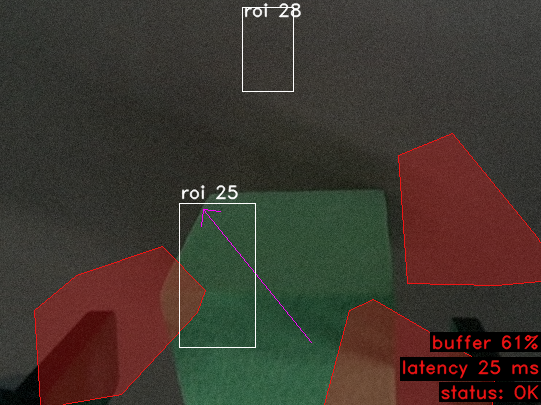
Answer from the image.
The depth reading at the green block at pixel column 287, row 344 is 13.9 cm.
